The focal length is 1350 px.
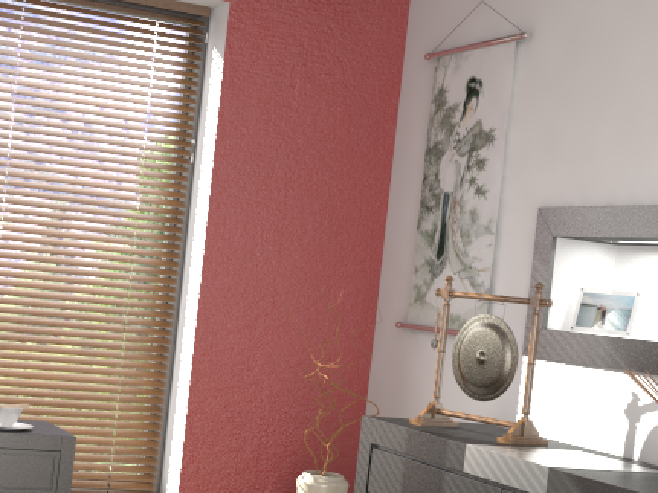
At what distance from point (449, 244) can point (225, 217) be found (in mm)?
895

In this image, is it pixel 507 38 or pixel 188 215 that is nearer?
pixel 507 38

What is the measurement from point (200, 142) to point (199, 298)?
0.65m

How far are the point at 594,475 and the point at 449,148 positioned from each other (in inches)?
79.6

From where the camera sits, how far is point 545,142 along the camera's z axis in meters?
4.74

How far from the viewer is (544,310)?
15.1ft

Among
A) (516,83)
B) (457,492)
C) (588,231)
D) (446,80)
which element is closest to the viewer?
(457,492)

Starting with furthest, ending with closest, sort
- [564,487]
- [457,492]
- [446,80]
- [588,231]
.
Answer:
1. [446,80]
2. [588,231]
3. [457,492]
4. [564,487]

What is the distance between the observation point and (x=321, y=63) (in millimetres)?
5548

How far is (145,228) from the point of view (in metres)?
5.40

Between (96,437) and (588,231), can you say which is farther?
(96,437)

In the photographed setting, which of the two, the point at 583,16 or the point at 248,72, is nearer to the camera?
the point at 583,16

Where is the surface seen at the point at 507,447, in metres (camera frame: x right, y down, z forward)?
(0.52, 0.59, 3.95)

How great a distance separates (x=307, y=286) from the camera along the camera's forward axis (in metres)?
5.54

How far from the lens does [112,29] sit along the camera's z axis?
17.7 feet

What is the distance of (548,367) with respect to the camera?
4572 millimetres

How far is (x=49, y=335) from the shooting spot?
522 cm

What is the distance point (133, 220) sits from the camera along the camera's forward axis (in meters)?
5.45

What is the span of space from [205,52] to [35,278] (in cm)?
116

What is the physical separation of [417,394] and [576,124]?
131 cm

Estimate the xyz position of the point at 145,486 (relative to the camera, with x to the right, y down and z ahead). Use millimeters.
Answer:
(-743, 973, 5426)

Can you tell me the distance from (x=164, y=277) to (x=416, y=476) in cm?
173

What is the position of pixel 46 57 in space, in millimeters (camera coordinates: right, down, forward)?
(-1095, -733, 5232)
